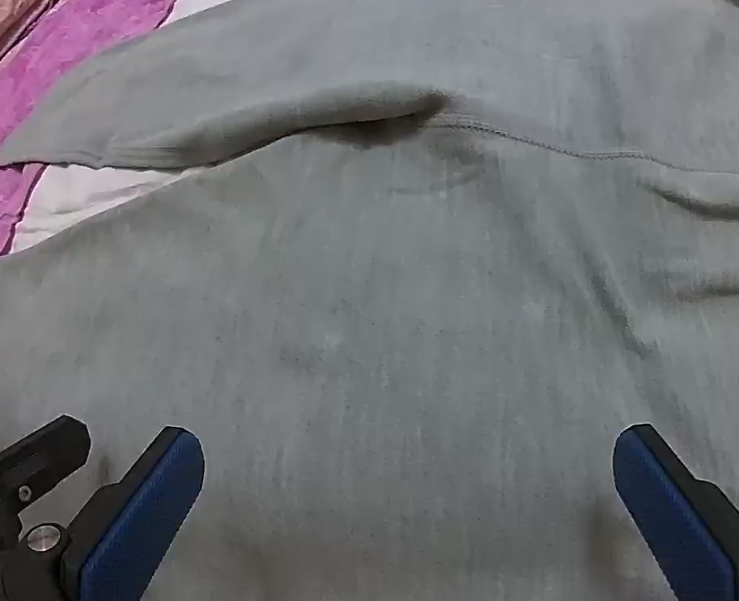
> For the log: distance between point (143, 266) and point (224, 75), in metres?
0.142
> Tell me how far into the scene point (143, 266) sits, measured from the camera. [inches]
8.1
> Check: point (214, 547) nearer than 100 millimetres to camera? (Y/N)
N.
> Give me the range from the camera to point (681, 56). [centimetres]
18.1
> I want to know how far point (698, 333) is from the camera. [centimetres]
13.2
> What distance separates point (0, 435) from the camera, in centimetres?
18.8
